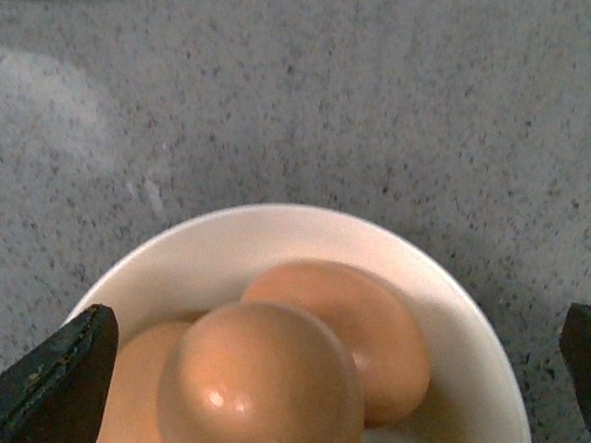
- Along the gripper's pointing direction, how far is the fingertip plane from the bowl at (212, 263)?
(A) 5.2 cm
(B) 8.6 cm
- A
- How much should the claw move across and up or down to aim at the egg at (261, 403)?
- Left by 1.2 cm, down by 0.6 cm
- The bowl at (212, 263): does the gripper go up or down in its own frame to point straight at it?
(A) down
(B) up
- A
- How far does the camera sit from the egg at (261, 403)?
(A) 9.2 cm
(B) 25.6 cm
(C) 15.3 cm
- A
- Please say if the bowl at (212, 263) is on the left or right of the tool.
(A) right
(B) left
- B
